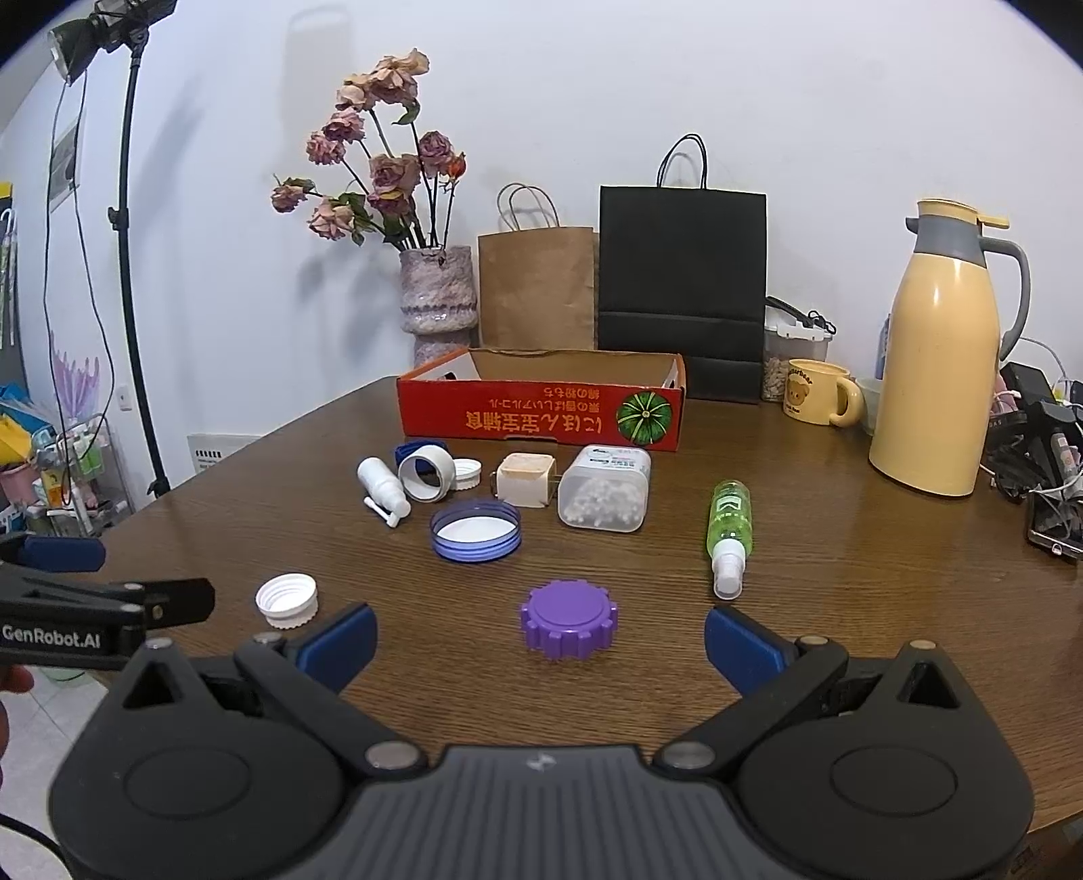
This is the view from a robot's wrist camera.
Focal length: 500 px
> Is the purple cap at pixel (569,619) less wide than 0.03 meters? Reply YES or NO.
NO
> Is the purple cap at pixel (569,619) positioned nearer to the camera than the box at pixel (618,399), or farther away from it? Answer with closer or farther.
closer
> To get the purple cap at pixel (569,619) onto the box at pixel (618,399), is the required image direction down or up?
up
